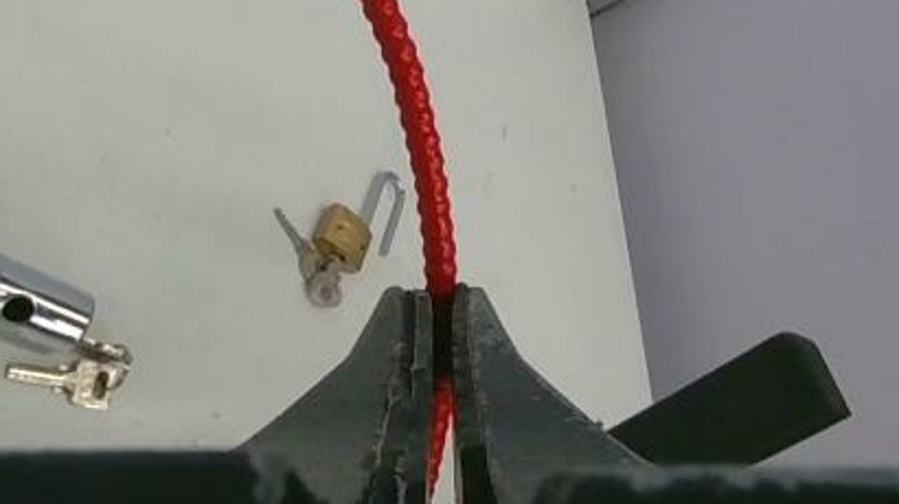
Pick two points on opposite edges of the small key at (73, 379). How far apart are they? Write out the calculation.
Actual size ~ 3.8 cm
Edges: (12, 364), (110, 388)
Size in the image = sqrt((110 - 12)**2 + (388 - 364)**2) = 101 px
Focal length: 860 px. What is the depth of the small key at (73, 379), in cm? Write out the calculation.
Depth = focal length * actual size / size in the image = 860 * 3.8 / 101 = 32.4 cm
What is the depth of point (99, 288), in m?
0.35
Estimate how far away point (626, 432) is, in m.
0.20
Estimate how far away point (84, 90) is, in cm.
37.6
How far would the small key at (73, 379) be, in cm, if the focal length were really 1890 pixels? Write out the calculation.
Depth = focal length * actual size / size in the image = 1890 * 3.8 / 101 = 71.1 cm
